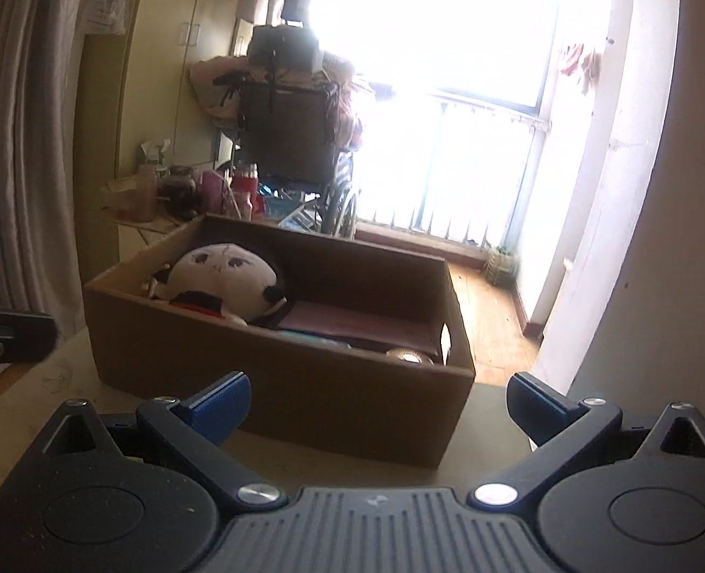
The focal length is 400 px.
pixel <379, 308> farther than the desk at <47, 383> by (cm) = 26.9
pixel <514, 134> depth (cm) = 288.4
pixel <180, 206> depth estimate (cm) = 128.9
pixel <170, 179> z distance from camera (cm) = 130.8
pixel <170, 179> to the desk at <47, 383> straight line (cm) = 108.9
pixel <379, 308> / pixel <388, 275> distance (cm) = 5.8
